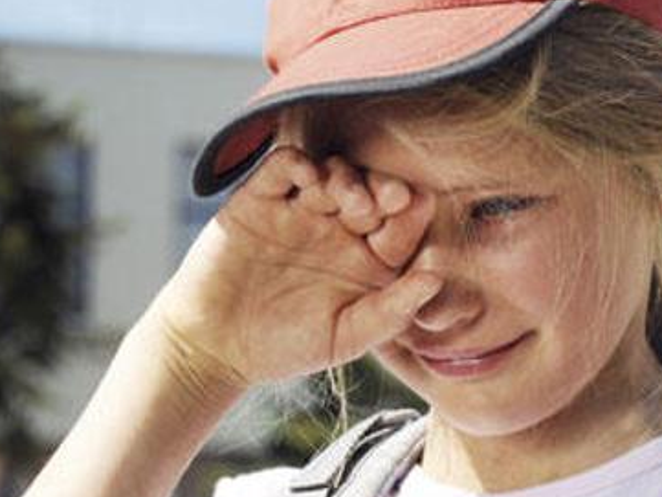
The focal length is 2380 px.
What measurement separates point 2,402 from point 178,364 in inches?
528

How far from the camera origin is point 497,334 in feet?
5.86

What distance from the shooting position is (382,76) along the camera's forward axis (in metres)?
1.69

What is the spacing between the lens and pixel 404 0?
1.78 meters

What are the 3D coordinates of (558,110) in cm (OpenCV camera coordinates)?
(17, -10, 176)

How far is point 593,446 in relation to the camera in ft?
6.22

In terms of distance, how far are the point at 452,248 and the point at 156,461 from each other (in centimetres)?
29

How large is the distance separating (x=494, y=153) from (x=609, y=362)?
0.85 ft

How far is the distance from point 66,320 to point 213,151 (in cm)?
1390

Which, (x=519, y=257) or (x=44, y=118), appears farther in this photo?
(x=44, y=118)

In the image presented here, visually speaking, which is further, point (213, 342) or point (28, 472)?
point (28, 472)

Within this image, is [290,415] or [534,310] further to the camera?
[290,415]

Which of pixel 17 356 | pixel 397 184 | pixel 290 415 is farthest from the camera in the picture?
pixel 17 356

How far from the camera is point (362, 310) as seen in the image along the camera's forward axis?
181cm

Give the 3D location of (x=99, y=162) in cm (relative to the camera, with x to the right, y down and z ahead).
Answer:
(-232, -86, 2407)

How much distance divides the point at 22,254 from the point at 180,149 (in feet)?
30.2

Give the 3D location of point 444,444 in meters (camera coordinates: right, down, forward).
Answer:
(0.09, 0.16, 1.99)

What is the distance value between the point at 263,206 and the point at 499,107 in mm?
194

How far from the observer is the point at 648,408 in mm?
1914

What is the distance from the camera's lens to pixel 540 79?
174 centimetres

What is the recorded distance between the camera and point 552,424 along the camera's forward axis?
74.9 inches

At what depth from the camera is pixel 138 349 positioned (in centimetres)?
188

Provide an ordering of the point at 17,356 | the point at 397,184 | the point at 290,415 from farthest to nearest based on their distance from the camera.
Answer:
the point at 17,356 > the point at 290,415 > the point at 397,184
